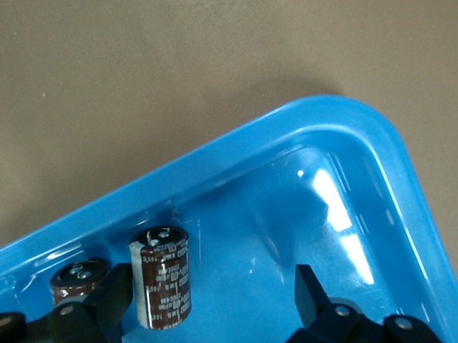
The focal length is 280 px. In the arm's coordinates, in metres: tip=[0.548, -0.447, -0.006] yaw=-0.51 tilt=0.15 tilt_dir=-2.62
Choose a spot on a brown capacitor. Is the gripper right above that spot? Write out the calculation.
Brown capacitor: at (163, 277)
Where the gripper would land: (213, 279)
Gap right in the image ~ -0.020 m
Gap up in the image ~ 0.017 m
Image right, in the arm's axes = (cos(yaw), sin(yaw)) = (cos(-0.51), sin(-0.51)) = (0.873, -0.488)
Image up, in the arm's axes = (-sin(yaw), cos(yaw)) = (0.488, 0.873)
Move = gap right * image right + gap up * image up = -0.020 * (0.873, -0.488) + 0.017 * (0.488, 0.873) = (-0.009, 0.025) m
Target = tip + move = (0.548, -0.447) + (-0.009, 0.025) = (0.539, -0.422) m
Length of the move = sqrt((-0.009)**2 + 0.025**2) = 0.027 m
Lined up (within 0.02 m)? 0.027 >= 0.02, so no
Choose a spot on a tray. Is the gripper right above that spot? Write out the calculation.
Tray: at (287, 121)
Where the gripper would land: (213, 279)
Gap right in the image ~ 0.037 m
Gap up in the image ~ 0.093 m
Image right, in the arm's axes = (cos(yaw), sin(yaw)) = (cos(-0.51), sin(-0.51)) = (0.873, -0.488)
Image up, in the arm's axes = (-sin(yaw), cos(yaw)) = (0.488, 0.873)
Move = gap right * image right + gap up * image up = 0.037 * (0.873, -0.488) + 0.093 * (0.488, 0.873) = (0.078, 0.063) m
Target = tip + move = (0.548, -0.447) + (0.078, 0.063) = (0.626, -0.384) m
Length of the move = sqrt(0.078**2 + 0.063**2) = 0.100 m
Lined up (within 0.02 m)? 0.100 >= 0.02, so no
